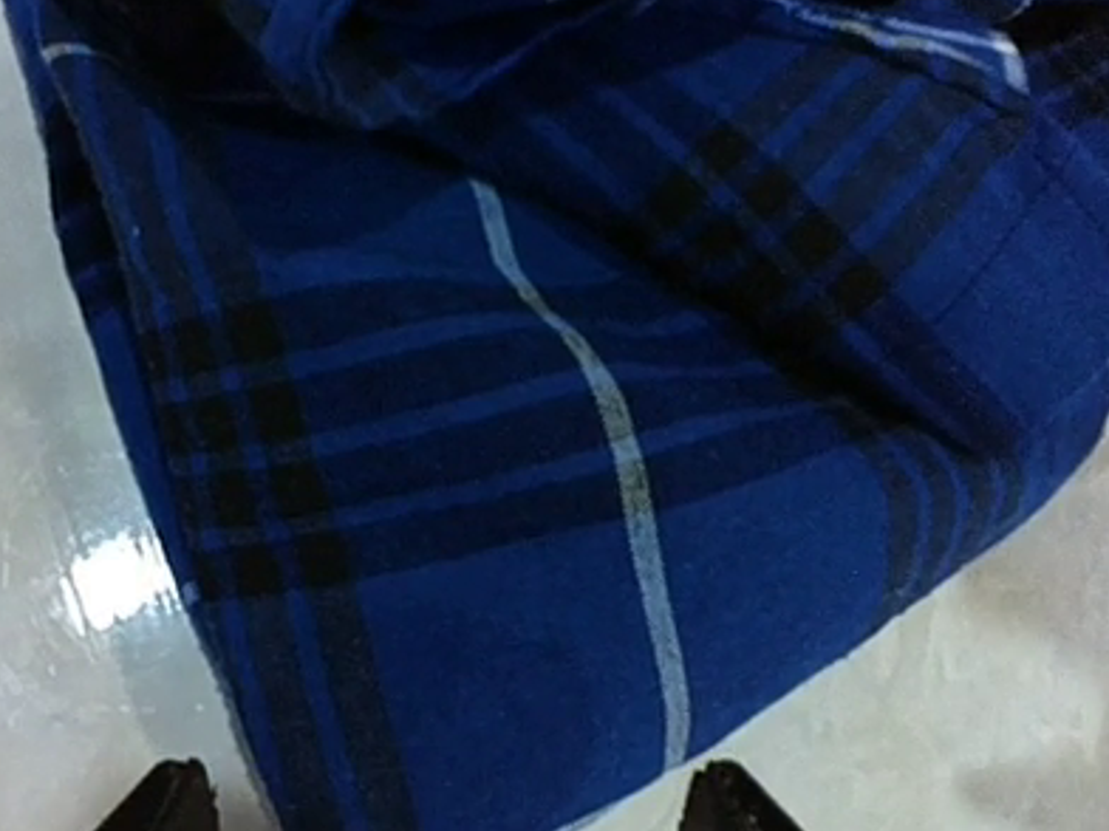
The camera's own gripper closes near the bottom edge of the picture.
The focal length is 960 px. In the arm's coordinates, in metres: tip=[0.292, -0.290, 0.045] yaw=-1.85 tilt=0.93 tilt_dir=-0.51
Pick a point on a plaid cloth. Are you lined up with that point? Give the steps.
Plaid cloth: pixel (643, 137)
Going straight down, the gripper lands at: (397, 806)
Gap right in the picture ≈ 0.026 m
Gap up in the picture ≈ 0.088 m
Picture right, in the arm's axes = (cos(yaw), sin(yaw)) = (cos(-1.85), sin(-1.85)) = (-0.276, -0.961)
Picture up, in the arm's axes = (-sin(yaw), cos(yaw)) = (0.961, -0.276)
Move = gap right · picture right + gap up · picture up = 0.026 · (-0.276, -0.961) + 0.088 · (0.961, -0.276) = (0.077, -0.049) m
New position = tip + move = (0.292, -0.290) + (0.077, -0.049) = (0.369, -0.339) m
Distance to move = √(0.077² + (-0.049)²) = 0.091 m
Lined up (within 0.02 m)? 0.091 ≥ 0.02, so no
